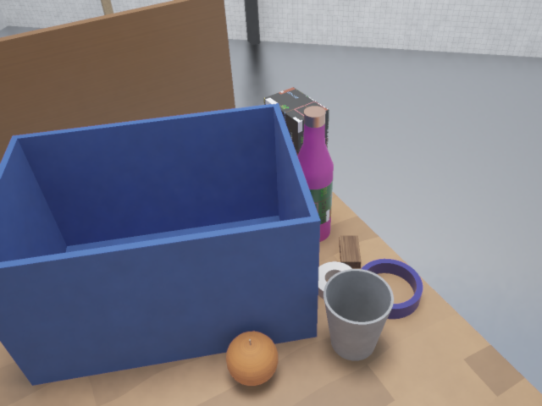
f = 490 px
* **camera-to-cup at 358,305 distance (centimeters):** 66
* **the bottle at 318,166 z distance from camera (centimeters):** 71
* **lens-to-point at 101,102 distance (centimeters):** 107
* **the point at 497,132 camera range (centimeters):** 255
